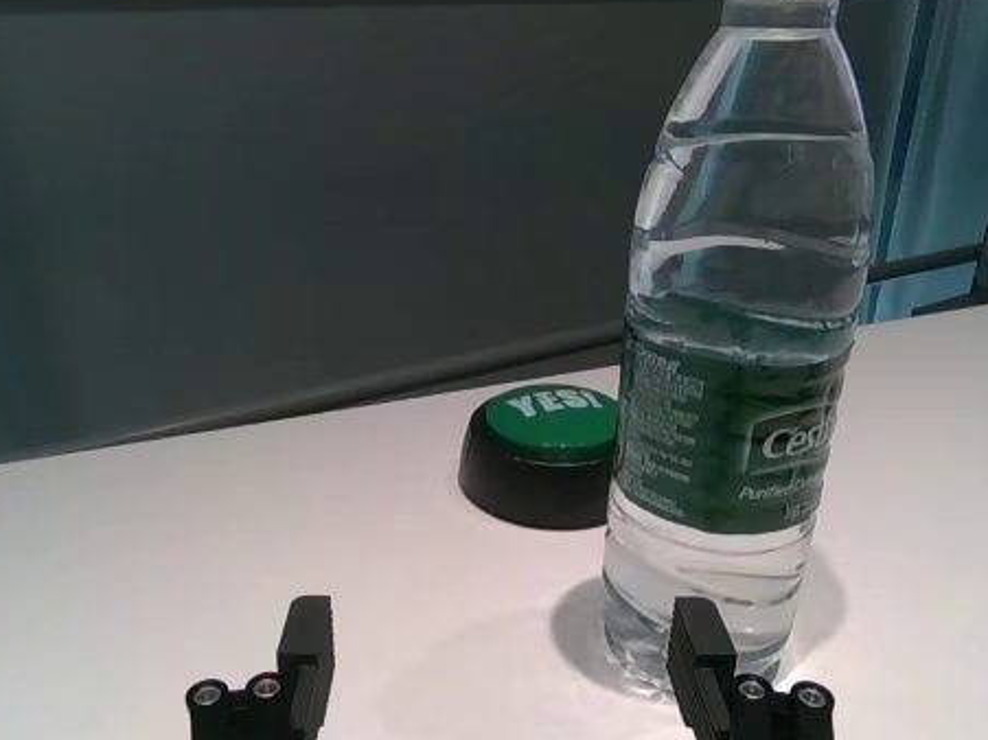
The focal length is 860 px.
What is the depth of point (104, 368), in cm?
81.1
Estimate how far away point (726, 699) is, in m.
0.145
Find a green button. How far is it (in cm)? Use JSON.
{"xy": [548, 423], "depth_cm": 35.9}
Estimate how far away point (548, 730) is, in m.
0.255
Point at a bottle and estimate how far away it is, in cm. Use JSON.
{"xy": [750, 246], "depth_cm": 20.4}
